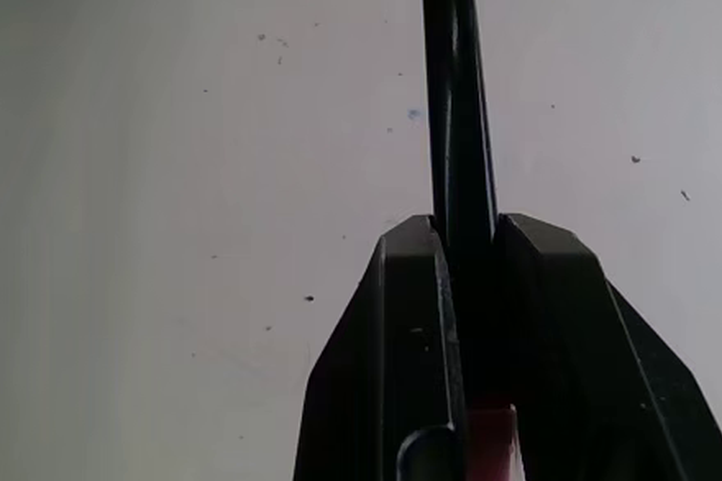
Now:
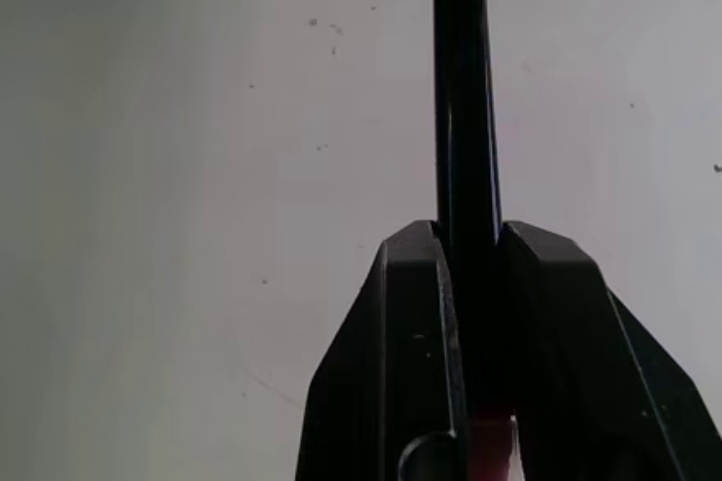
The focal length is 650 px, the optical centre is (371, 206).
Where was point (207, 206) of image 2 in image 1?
[145, 188]
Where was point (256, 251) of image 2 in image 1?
[190, 228]
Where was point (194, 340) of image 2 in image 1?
[130, 306]
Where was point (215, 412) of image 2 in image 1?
[149, 371]
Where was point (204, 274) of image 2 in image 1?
[140, 248]
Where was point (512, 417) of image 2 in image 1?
on the gripper
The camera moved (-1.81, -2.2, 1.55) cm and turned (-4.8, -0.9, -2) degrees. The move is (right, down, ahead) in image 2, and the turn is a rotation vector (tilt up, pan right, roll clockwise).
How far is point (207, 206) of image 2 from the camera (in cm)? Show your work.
Same point in image 1: (145, 188)
Lens distortion: small
Corrected for the turn = (145, 188) rotated by (4.8, 0.9, 2) degrees = (157, 126)
Disparity in y = 126 - 206 = -80 px
Pixels from centre = 126 - 206 = -80 px
Depth = (focal length × move down - pixels from centre × move ahead) / disparity = (650 × (-2.2) - (-80) × 1.55) / (-80) = (-1430 - (-124)) / (-80) = -1306 / (-80) = 16.3 cm
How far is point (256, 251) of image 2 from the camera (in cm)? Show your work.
Same point in image 1: (190, 228)
Lens distortion: small
Corrected for the turn = (190, 228) rotated by (4.8, 0.9, 2) degrees = (201, 167)
Disparity in y = 167 - 251 = -84 px
Pixels from centre = 167 - 206 = -39 px
Depth = (focal length × move down - pixels from centre × move ahead) / disparity = (650 × (-2.2) - (-39) × 1.55) / (-84) = (-1430 - (-60.45)) / (-84) = -1369.55 / (-84) = 16.3 cm
